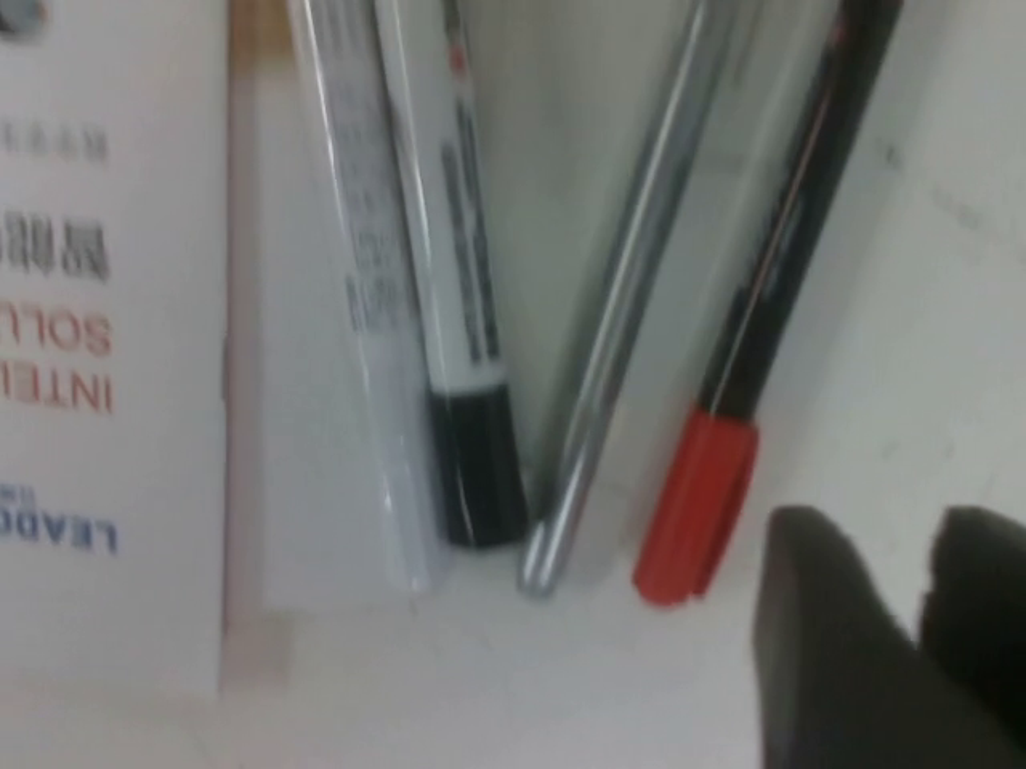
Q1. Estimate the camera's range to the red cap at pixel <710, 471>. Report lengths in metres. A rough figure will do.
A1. 0.19 metres.

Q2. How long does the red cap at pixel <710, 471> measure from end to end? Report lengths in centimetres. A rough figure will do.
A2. 4 centimetres.

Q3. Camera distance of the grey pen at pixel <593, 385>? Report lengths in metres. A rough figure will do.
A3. 0.19 metres.

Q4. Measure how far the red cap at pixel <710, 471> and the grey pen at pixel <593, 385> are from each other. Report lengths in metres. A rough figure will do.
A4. 0.03 metres.

